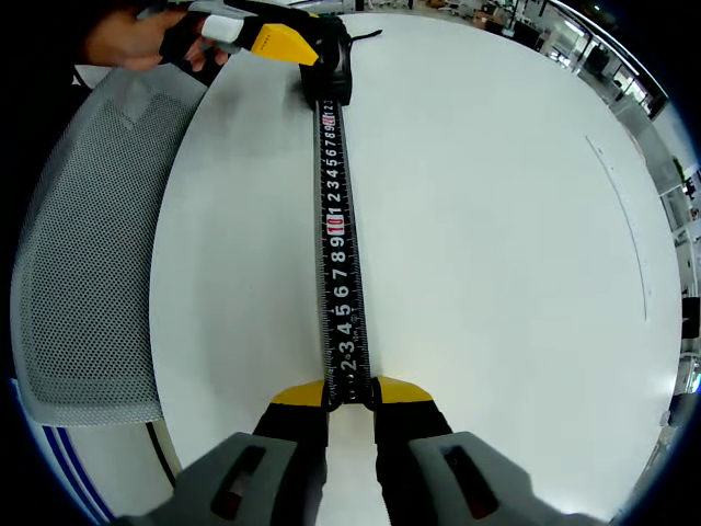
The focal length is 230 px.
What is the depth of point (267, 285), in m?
0.14
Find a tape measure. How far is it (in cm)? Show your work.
Pixel: (342, 309)
Edges: (317, 255), (359, 251)
Apparent size = √((359 - 317)² + (255 - 251)²) = 42 px
Real size ≈ 2.2 cm
Distance from the camera = focal length · real size / apparent size = 230 · 2.2 / 42 = 12.0 cm
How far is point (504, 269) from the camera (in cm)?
13.6
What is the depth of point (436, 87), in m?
0.18
